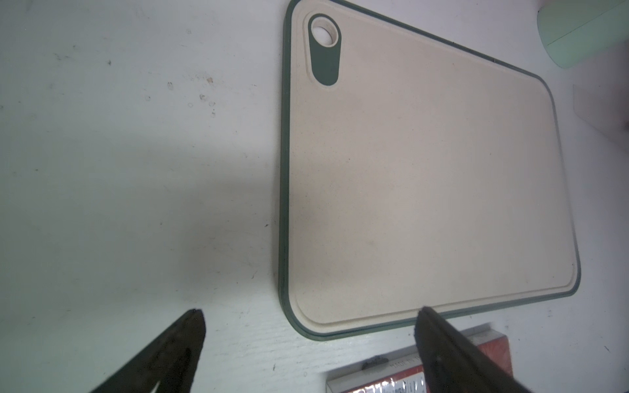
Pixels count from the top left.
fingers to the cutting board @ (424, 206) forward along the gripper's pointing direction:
5.0 in
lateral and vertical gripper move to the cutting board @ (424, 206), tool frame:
right 4.4 in; down 0.8 in
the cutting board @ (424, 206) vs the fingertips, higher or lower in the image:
higher
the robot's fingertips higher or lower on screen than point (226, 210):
lower
